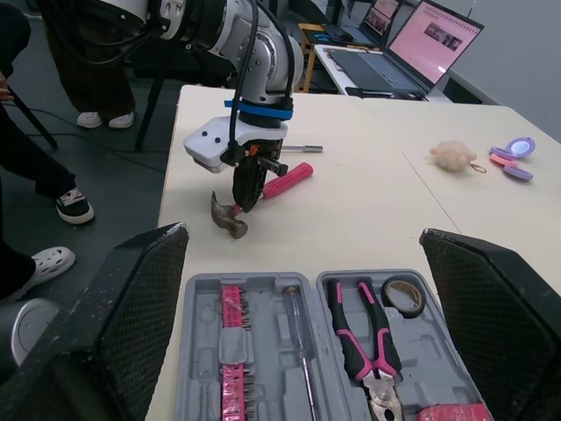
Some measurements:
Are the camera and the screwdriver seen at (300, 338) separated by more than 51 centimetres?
nope

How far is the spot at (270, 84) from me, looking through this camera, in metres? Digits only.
0.349

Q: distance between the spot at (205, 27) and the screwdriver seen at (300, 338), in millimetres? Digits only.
300

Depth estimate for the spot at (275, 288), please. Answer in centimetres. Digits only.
34.5

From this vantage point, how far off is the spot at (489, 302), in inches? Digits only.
2.7

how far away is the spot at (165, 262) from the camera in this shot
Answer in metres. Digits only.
0.081

